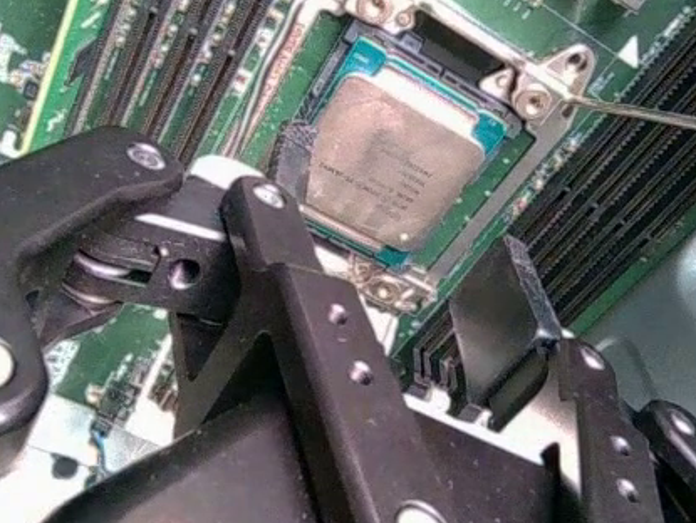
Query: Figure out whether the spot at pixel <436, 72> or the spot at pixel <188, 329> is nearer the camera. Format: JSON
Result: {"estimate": "spot at pixel <188, 329>"}
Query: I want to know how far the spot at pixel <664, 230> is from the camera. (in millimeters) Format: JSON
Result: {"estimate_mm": 189}
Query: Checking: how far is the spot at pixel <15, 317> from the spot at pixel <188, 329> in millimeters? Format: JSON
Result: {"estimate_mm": 46}
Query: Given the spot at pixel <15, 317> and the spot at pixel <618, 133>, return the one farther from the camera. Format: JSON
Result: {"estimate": "spot at pixel <618, 133>"}
